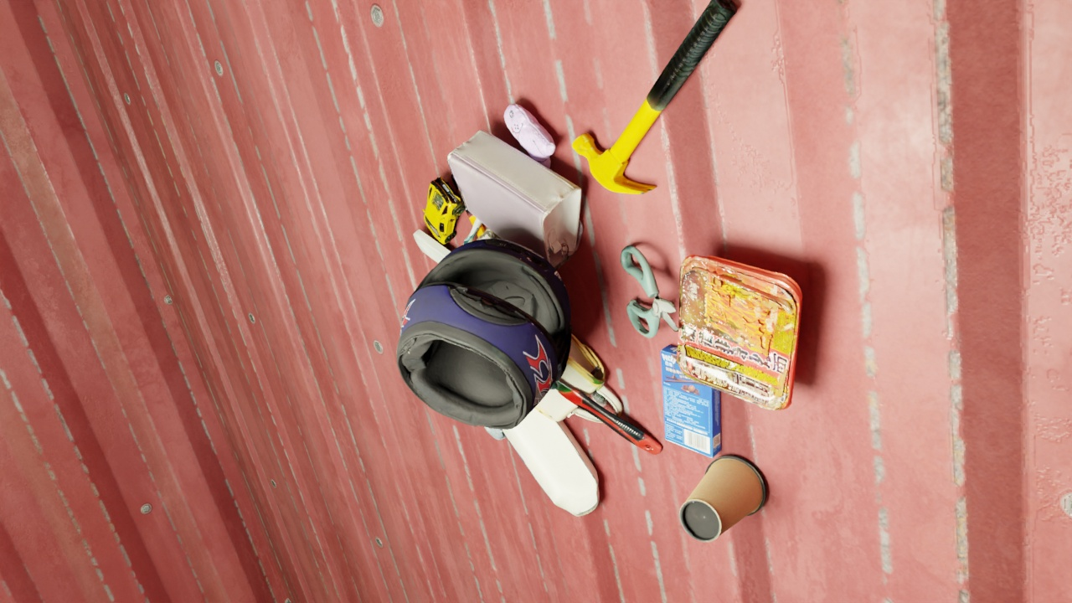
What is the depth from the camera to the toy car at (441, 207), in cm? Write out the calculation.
Edge pixels: (442, 177), (442, 244)
True span across the view: about 11.7 cm
Span in pixels = 244 - 177 = 67 px
Focal length: about 770 px
Depth = focal length * true span / span in pixels = 770 * 11.7 / 67 = 134.5 cm
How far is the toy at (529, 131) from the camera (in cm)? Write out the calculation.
Edge pixels: (504, 111), (550, 164)
True span across the view: about 10.4 cm
Span in pixels = sqrt((550 - 504)^2 + (164 - 111)^2) = 70 px
Depth = focal length * true span / span in pixels = 770 * 10.4 / 70 = 114.4 cm
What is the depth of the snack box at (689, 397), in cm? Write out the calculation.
Edge pixels: (674, 344), (679, 445)
True span across the view: about 14.7 cm
Span in pixels = sqrt((679 - 674)^2 + (445 - 344)^2) = 101 px
Depth = focal length * true span / span in pixels = 770 * 14.7 / 101 = 112.1 cm
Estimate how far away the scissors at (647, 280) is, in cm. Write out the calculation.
Edge pixels: (630, 245), (654, 336)
True span across the view: about 13.0 cm
Span in pixels = sqrt((654 - 630)^2 + (336 - 245)^2) = 94 px
Depth = focal length * true span / span in pixels = 770 * 13.0 / 94 = 106.5 cm
